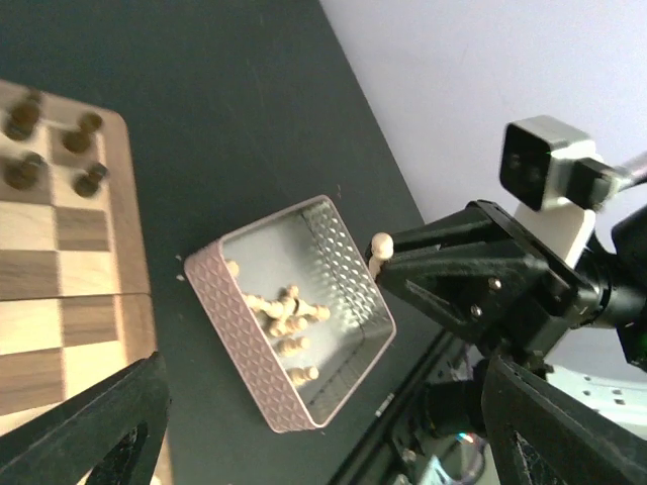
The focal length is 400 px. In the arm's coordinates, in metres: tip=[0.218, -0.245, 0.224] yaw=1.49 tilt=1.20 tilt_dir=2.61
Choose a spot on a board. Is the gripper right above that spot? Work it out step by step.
Board: pixel (75, 290)
Going straight down, the gripper lands at: (40, 436)
Gap right in the image ~ -0.015 m (measured in the arm's xy plane; from this camera angle, the point appears right of the landing spot)
Gap up in the image ~ 0.077 m
Image right, in the arm's axes = (cos(yaw), sin(yaw)) = (cos(1.49), sin(1.49)) = (0.081, 0.997)
Image up, in the arm's axes = (-sin(yaw), cos(yaw)) = (-0.997, 0.081)
Move = gap right * image right + gap up * image up = -0.015 * (0.081, 0.997) + 0.077 * (-0.997, 0.081) = (-0.078, -0.009) m
Target = tip + move = (0.218, -0.245) + (-0.078, -0.009) = (0.140, -0.254) m
Length of the move = sqrt((-0.078)**2 + (-0.009)**2) = 0.079 m
Lined up (within 0.02 m)? 0.079 >= 0.02, so no
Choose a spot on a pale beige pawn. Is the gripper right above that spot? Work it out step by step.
Pale beige pawn: pixel (382, 241)
Going straight down, the gripper lands at: (40, 436)
Gap right in the image ~ 0.080 m
Gap up in the image ~ 0.092 m
Image right, in the arm's axes = (cos(yaw), sin(yaw)) = (cos(1.49), sin(1.49)) = (0.081, 0.997)
Image up, in the arm's axes = (-sin(yaw), cos(yaw)) = (-0.997, 0.081)
Move = gap right * image right + gap up * image up = 0.080 * (0.081, 0.997) + 0.092 * (-0.997, 0.081) = (-0.085, 0.087) m
Target = tip + move = (0.218, -0.245) + (-0.085, 0.087) = (0.133, -0.158) m
Length of the move = sqrt((-0.085)**2 + 0.087**2) = 0.122 m
Lined up (within 0.02 m)? 0.122 >= 0.02, so no
